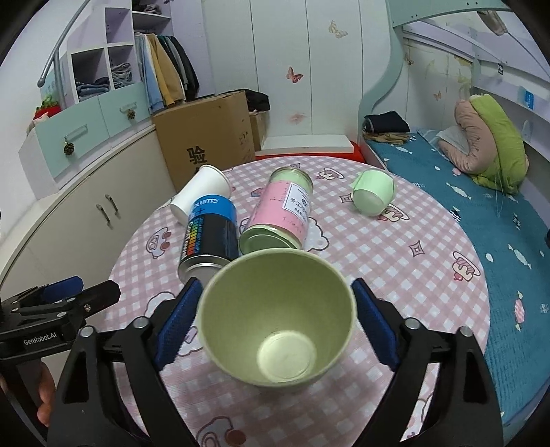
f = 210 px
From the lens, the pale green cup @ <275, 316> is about 15.4 centimeters away.
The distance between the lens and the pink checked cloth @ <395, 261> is 22.8 centimeters.
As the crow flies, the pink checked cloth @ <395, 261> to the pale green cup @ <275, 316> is 16.8 centimeters.
